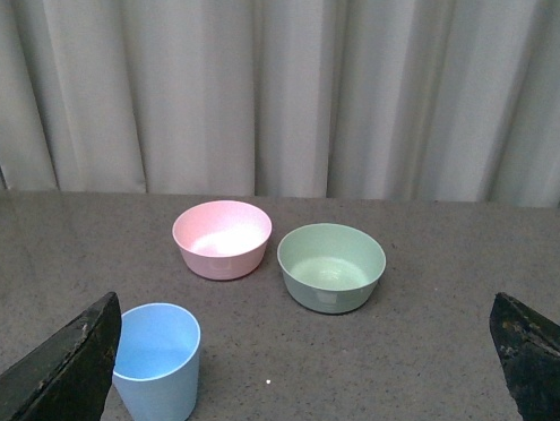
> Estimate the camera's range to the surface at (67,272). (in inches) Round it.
About 21 inches
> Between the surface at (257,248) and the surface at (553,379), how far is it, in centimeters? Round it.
About 44 centimeters
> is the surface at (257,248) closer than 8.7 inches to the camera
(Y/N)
N
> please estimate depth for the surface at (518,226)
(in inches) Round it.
About 26 inches
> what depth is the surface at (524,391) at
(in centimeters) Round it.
About 9 centimeters
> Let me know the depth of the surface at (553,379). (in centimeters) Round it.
About 8 centimeters
